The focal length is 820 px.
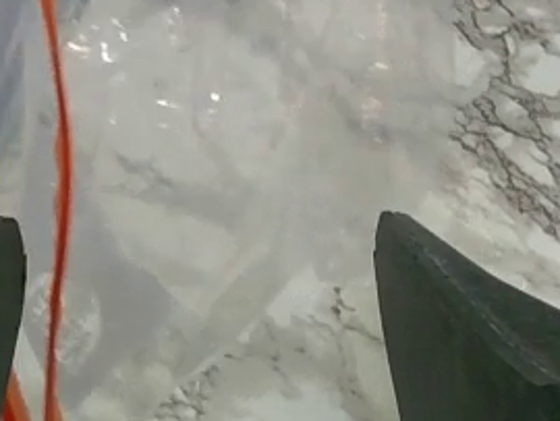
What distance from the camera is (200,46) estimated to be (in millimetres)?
483

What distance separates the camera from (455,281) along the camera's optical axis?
0.360ft

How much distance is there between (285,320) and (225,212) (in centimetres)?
6.9

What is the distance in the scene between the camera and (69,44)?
52.6cm

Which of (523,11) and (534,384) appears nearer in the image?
(534,384)

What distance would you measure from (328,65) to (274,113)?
0.040 m

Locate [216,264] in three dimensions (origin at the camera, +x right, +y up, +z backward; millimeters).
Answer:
(-35, -28, -445)

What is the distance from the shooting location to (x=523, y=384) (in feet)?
0.255

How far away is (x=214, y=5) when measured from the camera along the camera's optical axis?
0.486m

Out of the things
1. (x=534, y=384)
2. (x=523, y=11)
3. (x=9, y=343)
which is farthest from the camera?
(x=523, y=11)

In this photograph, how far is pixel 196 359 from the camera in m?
0.436

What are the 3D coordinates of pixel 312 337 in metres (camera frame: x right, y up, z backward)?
(0.015, -0.062, -0.413)

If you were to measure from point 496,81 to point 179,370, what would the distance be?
22.1 cm

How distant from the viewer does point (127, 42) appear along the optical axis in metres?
0.506

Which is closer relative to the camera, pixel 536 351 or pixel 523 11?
pixel 536 351

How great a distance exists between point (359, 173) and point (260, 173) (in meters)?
0.057

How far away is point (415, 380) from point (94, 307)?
14.65 inches

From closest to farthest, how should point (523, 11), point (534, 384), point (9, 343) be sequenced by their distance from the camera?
point (534, 384)
point (9, 343)
point (523, 11)

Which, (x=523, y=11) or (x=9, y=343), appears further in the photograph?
(x=523, y=11)

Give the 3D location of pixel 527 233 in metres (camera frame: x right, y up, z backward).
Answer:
(0.113, -0.010, -0.383)

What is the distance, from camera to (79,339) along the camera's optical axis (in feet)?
1.538

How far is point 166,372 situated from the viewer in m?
0.441
